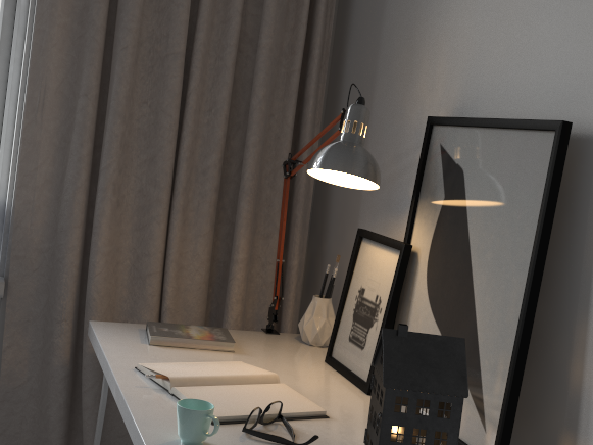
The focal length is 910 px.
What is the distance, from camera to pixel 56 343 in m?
2.45

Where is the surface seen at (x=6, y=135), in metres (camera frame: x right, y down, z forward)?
(-0.83, -0.25, 2.53)

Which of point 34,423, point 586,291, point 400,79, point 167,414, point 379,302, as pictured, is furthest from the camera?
point 34,423

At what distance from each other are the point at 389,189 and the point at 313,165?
37 centimetres

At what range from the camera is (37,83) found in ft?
7.83

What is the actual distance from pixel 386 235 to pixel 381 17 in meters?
0.60

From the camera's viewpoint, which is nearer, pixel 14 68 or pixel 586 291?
pixel 586 291

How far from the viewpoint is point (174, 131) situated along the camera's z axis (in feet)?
8.12

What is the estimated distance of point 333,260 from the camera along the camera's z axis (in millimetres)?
2601

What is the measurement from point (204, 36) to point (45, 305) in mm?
865

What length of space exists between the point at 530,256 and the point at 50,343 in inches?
54.9

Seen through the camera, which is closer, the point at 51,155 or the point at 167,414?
the point at 167,414

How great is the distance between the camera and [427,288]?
192 centimetres

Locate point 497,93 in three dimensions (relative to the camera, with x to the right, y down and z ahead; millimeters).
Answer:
(406, -263, 1853)

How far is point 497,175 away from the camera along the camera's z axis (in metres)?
1.73

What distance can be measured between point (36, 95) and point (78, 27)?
219mm

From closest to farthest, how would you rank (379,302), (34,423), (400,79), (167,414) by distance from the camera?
1. (167,414)
2. (379,302)
3. (400,79)
4. (34,423)

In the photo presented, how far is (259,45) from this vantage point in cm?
251

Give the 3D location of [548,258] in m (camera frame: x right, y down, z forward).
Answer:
(0.45, 0.06, 1.66)

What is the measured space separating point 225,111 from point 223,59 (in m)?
0.15

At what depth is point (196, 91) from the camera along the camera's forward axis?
249 centimetres

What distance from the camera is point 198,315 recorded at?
2.56m

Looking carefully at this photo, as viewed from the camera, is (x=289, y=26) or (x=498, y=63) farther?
(x=289, y=26)
